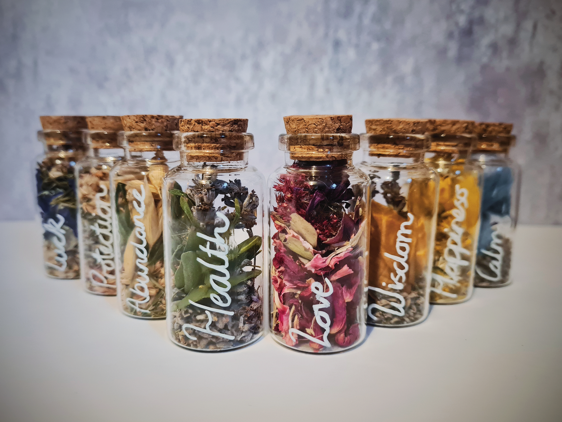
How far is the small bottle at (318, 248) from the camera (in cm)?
11.9
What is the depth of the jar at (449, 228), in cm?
15.3
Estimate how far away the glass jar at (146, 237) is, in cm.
13.9
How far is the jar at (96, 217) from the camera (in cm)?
15.8
